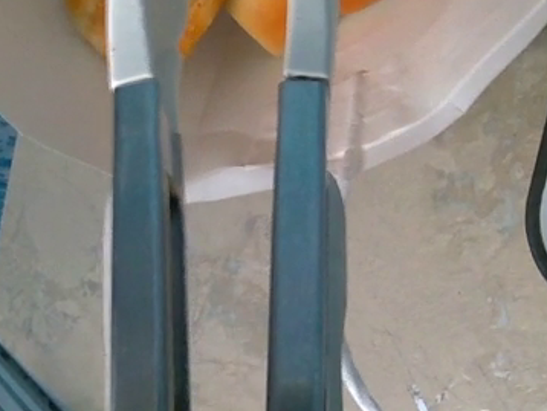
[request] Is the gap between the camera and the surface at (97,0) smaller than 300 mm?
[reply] yes
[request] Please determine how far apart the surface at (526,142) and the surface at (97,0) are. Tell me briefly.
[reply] Close to 189 mm.
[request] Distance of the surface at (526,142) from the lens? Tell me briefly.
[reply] Roughly 274 mm.
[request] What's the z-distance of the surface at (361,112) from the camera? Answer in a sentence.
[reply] It's about 213 mm away.
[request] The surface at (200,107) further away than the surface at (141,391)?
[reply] yes
